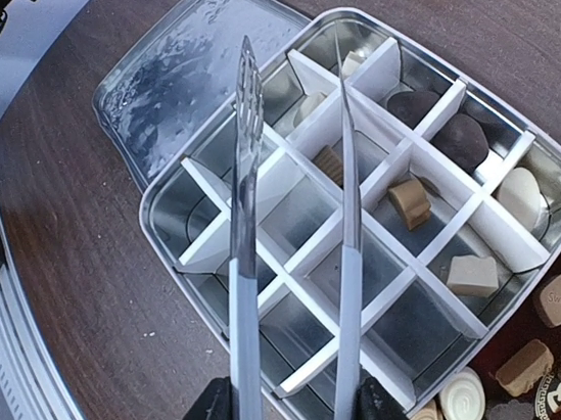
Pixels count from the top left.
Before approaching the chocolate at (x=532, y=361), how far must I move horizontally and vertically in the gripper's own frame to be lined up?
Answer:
Right 125 millimeters, then down 41 millimeters.
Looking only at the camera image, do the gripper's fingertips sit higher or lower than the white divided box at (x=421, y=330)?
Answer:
Lower.
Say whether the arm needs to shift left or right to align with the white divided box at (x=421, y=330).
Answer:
Right.
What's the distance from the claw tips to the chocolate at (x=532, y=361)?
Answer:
About 136 millimeters.
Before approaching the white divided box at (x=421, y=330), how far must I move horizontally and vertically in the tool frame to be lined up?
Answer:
Right 73 millimeters, then down 48 millimeters.
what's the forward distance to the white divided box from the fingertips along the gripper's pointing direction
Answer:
About 74 millimeters.
